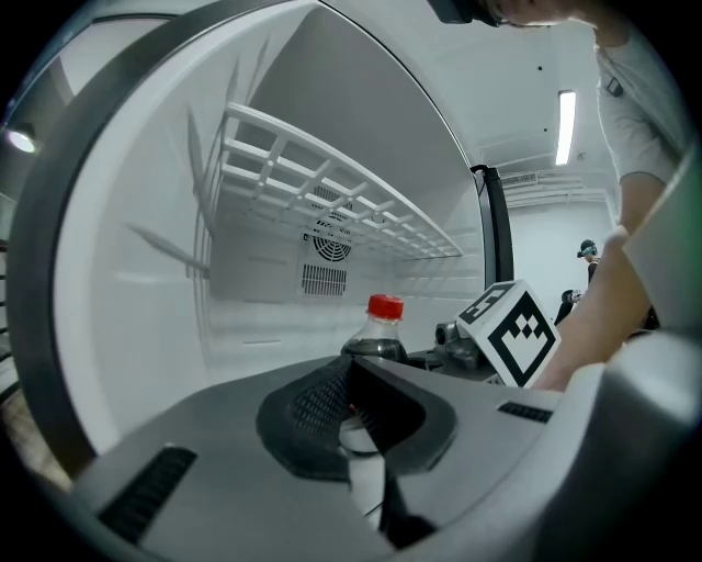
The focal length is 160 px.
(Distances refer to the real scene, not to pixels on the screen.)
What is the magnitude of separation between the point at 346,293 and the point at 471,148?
313.3 cm

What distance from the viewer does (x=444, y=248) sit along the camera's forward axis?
0.252m

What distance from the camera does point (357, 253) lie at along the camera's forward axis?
32.6 centimetres

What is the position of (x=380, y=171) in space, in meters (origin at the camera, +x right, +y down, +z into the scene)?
(0.054, -0.209, 0.283)

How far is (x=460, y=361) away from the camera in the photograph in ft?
0.379

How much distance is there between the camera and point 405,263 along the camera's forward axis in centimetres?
36.5

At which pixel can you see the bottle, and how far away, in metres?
(378,335), 0.159 metres

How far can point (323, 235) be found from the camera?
261 millimetres

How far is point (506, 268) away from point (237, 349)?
449mm

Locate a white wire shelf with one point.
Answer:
[329, 188]

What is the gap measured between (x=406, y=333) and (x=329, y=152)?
35.6cm

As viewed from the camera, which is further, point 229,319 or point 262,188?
point 229,319

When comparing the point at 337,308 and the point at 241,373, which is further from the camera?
the point at 337,308

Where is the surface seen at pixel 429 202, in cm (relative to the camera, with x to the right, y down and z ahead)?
(16.8, -16.9, 32.1)

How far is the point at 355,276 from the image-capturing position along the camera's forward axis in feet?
1.073

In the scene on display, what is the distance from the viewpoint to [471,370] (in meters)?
0.104

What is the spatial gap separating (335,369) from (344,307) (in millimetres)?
222

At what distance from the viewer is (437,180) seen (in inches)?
11.04

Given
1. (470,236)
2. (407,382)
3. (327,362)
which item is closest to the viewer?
(407,382)
